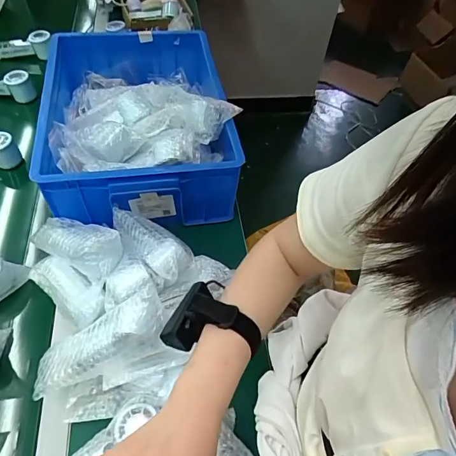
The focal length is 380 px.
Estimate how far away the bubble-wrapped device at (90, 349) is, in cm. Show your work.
Opposite edges: (34, 388), (162, 306)
Real span: about 21.2 cm
Span in the image = sqrt((162 - 34)^2 + (388 - 306)^2) = 152 px
Distance from the camera = focal length * real span / span in the image = 380 * 21.2 / 152 = 53.0 cm
